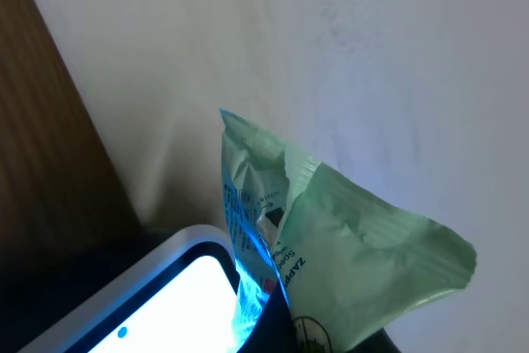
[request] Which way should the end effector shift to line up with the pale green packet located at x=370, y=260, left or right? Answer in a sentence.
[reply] With respect to the fingers, the pale green packet located at x=370, y=260 is located on the right.
